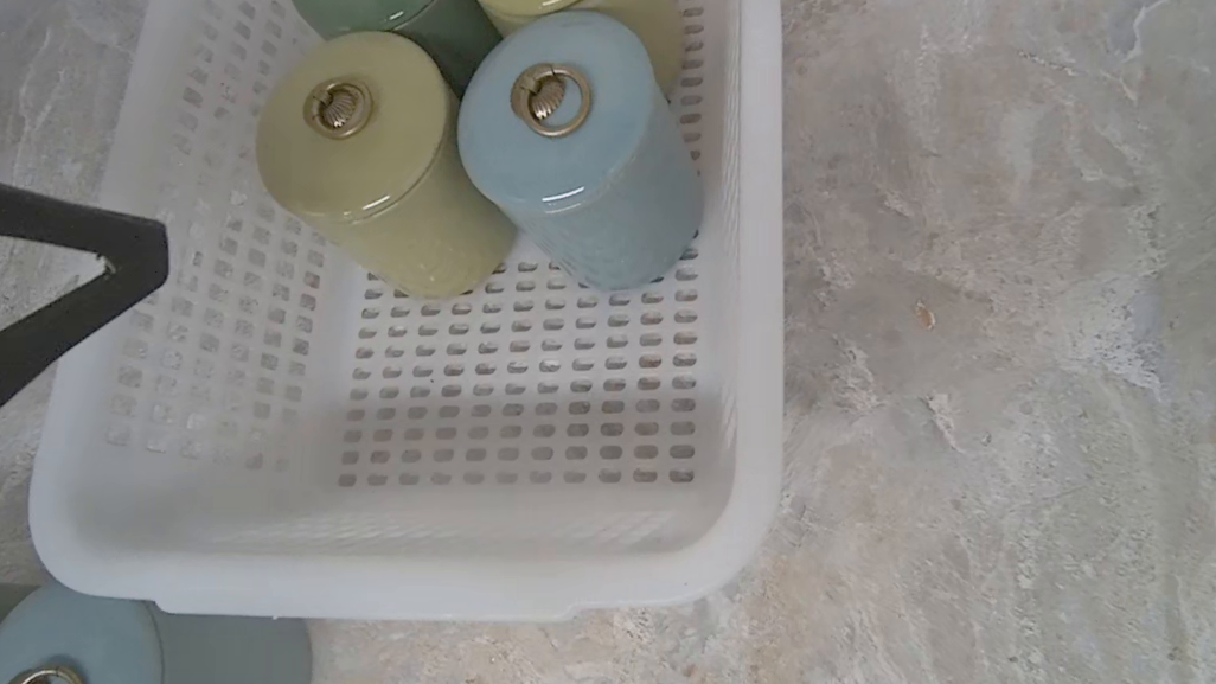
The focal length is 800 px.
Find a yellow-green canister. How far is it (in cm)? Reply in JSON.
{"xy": [356, 128], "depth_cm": 30.7}
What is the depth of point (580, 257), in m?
0.34
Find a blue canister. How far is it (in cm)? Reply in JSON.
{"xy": [576, 153], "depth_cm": 28.9}
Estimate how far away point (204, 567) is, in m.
0.26
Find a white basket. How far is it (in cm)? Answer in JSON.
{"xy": [315, 445], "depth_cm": 38.5}
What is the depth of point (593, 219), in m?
0.31
